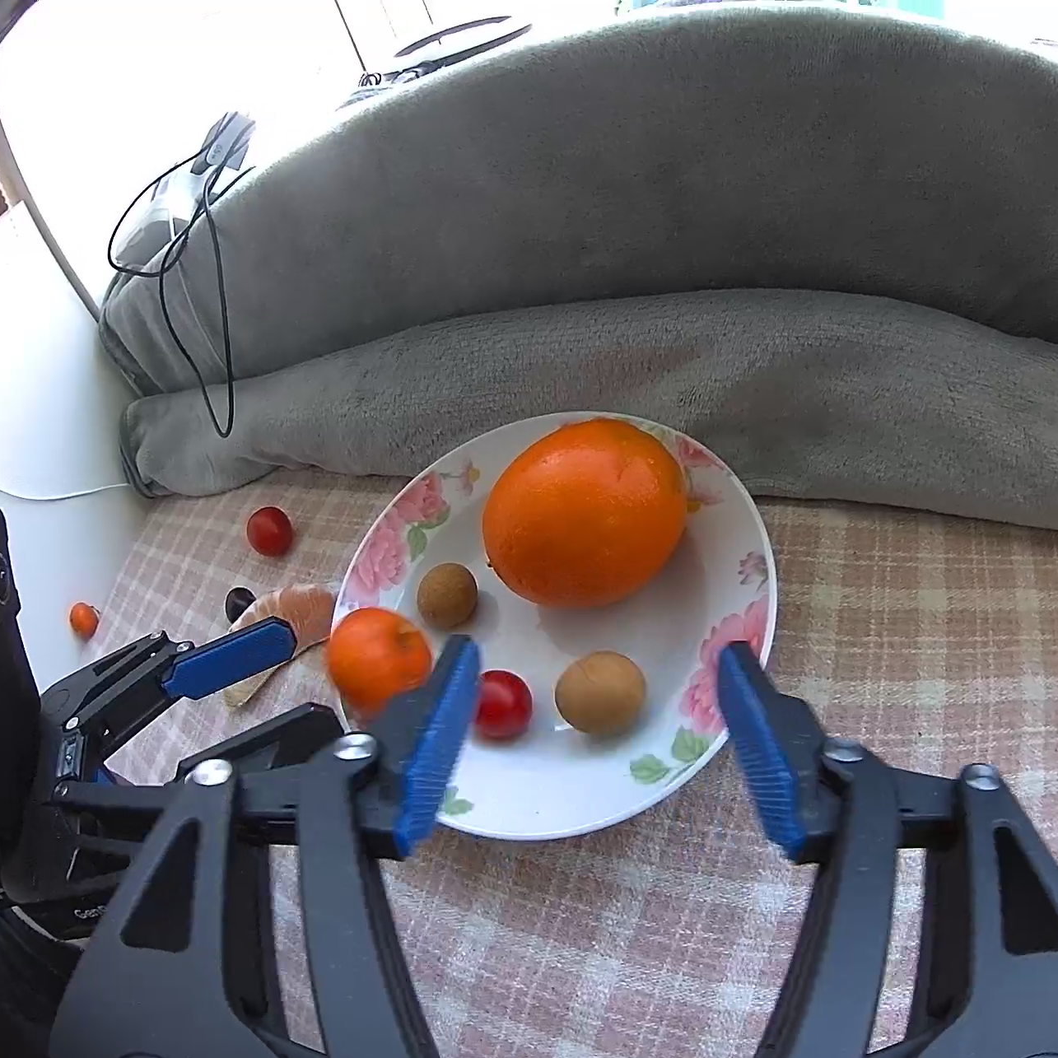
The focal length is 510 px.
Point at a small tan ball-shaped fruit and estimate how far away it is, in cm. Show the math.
Location: (601, 689)
Edge pixels: (555, 693), (645, 693)
Span in pixels = 645 - 555 = 90 px
Actual span ≈ 2.9 cm
Depth = focal length × actual span / span in pixels = 510 × 2.9 / 90 = 16.4 cm
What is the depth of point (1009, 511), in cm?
16.2
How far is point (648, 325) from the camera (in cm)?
19.6
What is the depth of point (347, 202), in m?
0.191
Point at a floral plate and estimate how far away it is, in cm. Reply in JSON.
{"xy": [556, 782], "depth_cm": 15.0}
